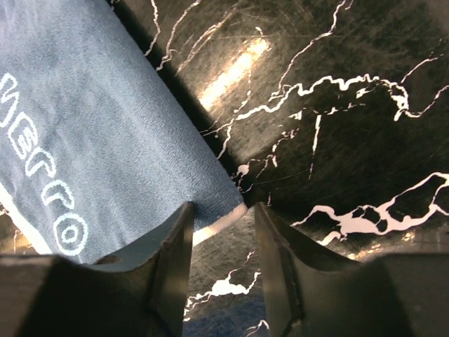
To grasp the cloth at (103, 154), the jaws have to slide left.
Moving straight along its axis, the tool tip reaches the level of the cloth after 51 mm.
